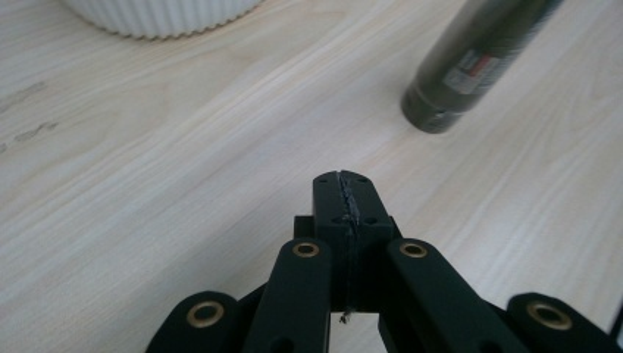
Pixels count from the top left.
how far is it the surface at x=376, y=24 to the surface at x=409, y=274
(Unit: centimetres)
21
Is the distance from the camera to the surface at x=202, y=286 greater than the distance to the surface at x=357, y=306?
Yes
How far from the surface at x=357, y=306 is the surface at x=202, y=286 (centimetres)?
9
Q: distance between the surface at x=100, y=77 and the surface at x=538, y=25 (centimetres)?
22
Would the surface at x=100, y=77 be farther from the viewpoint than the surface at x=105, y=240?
Yes
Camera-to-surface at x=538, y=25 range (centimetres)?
14
